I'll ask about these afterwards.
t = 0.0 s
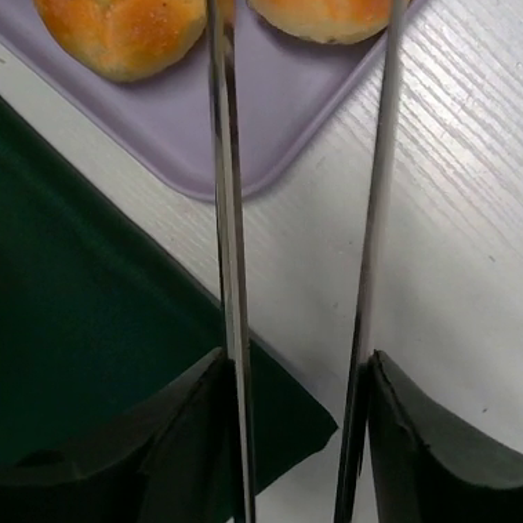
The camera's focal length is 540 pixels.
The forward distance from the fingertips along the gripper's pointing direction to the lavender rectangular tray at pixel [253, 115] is five inches.
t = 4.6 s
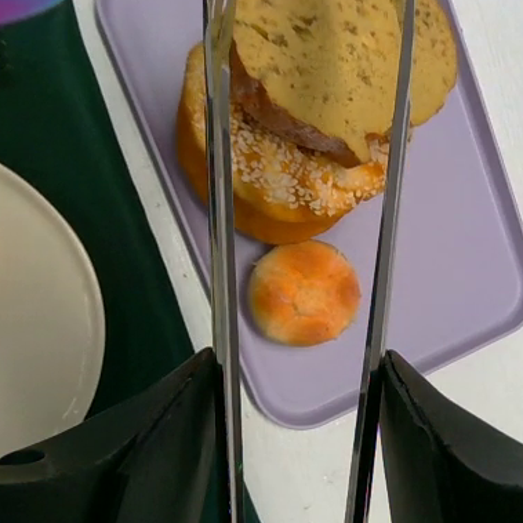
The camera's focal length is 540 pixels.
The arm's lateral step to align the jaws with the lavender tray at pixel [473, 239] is four inches to the right.
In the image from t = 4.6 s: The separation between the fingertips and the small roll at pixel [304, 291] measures seven inches.
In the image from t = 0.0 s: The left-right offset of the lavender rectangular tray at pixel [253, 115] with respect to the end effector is one inch to the left.
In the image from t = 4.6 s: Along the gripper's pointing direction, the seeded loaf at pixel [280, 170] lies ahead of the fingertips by five inches.
